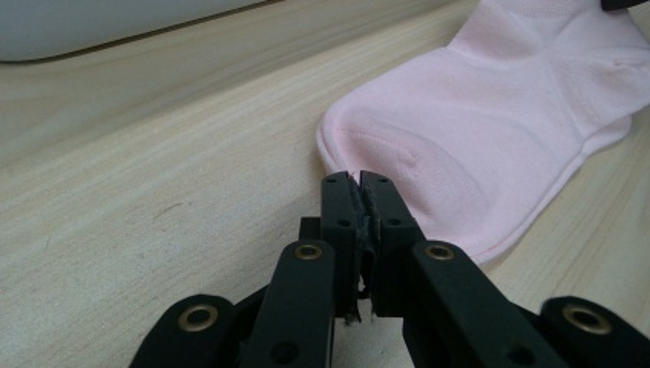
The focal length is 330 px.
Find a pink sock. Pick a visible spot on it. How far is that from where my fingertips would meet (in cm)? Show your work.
Where the fingertips would meet: pixel (353, 206), depth: about 11.4 cm
Pink sock: pixel (498, 115), depth: about 15.1 cm
Forward = object depth - fingertip depth = 15.1 - 11.4 = 3.7 cm
Right of the fingertips: about 7.0 cm
Down from the fingertips: about -3.9 cm
Straight-line distance = sqrt(forward^2 + right^2 + down^2) = sqrt(3.7^2 + 7.0^2 + (-3.9)^2) = 8.8 cm
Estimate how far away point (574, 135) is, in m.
0.16
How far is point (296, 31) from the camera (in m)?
0.16
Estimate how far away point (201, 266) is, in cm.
9.9
